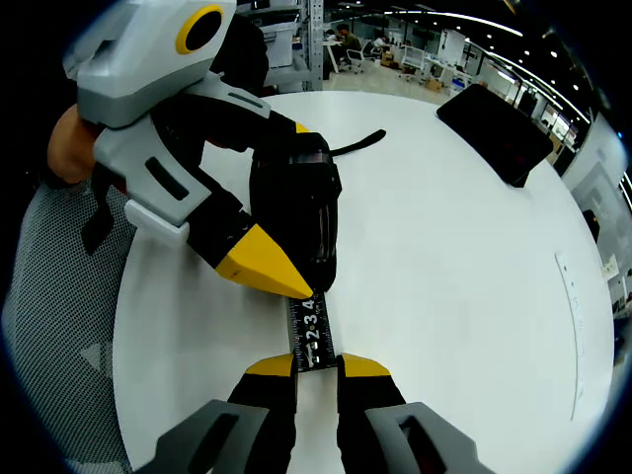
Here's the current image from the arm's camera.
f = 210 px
Please report the distance between the lens and the black tape measure at pixel (293, 213). (in millimeters) No need to be exact. -> 96 mm
Please report the distance between the lens and the point at (419, 96). (in millimeters) No need to be exact. -> 2077 mm
Please report the distance between the lens and the point at (417, 228). (in millimeters) No need to be exact. -> 172 mm
